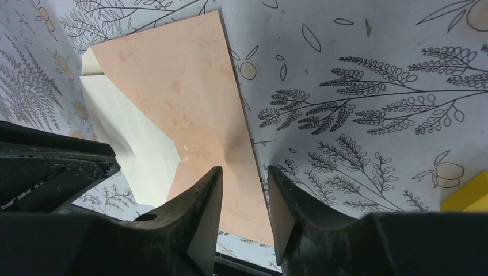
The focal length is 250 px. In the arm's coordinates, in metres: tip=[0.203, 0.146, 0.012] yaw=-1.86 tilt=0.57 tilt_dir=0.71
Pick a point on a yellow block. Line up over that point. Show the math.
Yellow block: at (468, 200)
Where the gripper would land: (252, 162)
Gap right in the picture ≈ 0.100 m
Gap up in the picture ≈ 0.024 m (as if seen from straight overhead; perspective puts the point's pixel below the landing spot)
Picture right, in the arm's axes = (cos(yaw), sin(yaw)) = (cos(-1.86), sin(-1.86)) = (-0.285, -0.958)
Picture up, in the arm's axes = (-sin(yaw), cos(yaw)) = (0.958, -0.285)
Move = gap right × picture right + gap up × picture up = 0.100 × (-0.285, -0.958) + 0.024 × (0.958, -0.285) = (-0.006, -0.103) m
Goal = tip + move = (0.203, 0.146) + (-0.006, -0.103) = (0.197, 0.043) m
Length of the move = √((-0.006)² + (-0.103)²) = 0.103 m
Lined up before the move (within 0.02 m)? 0.103 ≥ 0.02, so no
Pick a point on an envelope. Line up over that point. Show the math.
Envelope: at (161, 93)
Where the gripper would land: (252, 162)
Gap right in the picture ≈ -0.065 m
Gap up in the picture ≈ 0.034 m
Picture right, in the arm's axes = (cos(yaw), sin(yaw)) = (cos(-1.86), sin(-1.86)) = (-0.285, -0.958)
Picture up, in the arm's axes = (-sin(yaw), cos(yaw)) = (0.958, -0.285)
Move = gap right × picture right + gap up × picture up = -0.065 × (-0.285, -0.958) + 0.034 × (0.958, -0.285) = (0.051, 0.053) m
Goal = tip + move = (0.203, 0.146) + (0.051, 0.053) = (0.254, 0.199) m
Length of the move = √(0.051² + 0.053²) = 0.074 m
Lined up before the move (within 0.02 m)? 0.074 ≥ 0.02, so no
